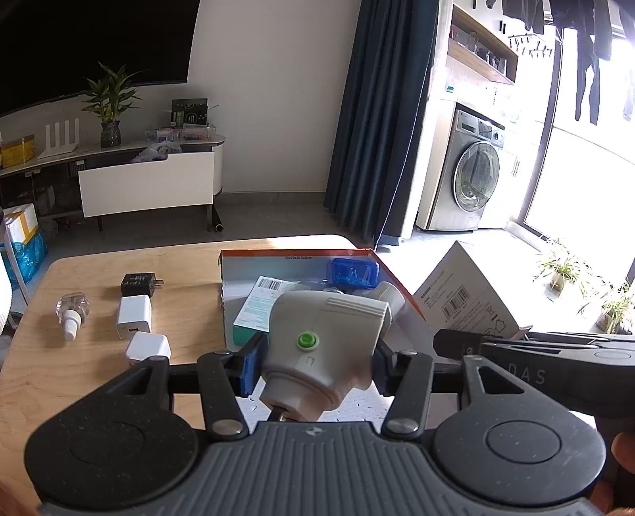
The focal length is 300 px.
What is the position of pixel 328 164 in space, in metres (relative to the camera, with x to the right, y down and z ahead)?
(0.073, -0.668, 1.749)

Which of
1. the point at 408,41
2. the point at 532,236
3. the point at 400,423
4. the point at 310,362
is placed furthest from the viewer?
the point at 532,236

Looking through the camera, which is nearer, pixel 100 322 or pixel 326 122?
pixel 100 322

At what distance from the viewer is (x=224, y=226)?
143.4cm

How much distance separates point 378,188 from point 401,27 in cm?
81.8

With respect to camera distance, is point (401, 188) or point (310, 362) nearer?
point (310, 362)

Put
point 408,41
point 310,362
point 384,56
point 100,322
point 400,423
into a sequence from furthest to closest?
point 384,56 → point 408,41 → point 100,322 → point 310,362 → point 400,423

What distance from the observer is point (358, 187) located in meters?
1.442

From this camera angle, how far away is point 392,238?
56.48 inches

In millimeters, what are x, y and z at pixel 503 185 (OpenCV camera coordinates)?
(1445, -674, 1893)

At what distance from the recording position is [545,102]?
5.529 ft

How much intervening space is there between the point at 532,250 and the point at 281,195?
203.3 centimetres

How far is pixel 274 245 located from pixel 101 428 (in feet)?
1.576

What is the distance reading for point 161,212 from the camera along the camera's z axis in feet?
4.795

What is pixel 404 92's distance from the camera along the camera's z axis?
108.9 cm

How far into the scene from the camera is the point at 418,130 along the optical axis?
1194 mm

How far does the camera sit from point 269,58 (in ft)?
4.138

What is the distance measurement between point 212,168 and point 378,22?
1107 millimetres

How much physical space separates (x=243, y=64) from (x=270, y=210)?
0.860 m

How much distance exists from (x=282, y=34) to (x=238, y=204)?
3.377ft

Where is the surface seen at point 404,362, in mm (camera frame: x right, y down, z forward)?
(32, 33, 102)

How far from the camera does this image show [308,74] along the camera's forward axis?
1.380m

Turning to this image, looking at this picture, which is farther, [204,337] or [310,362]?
[204,337]
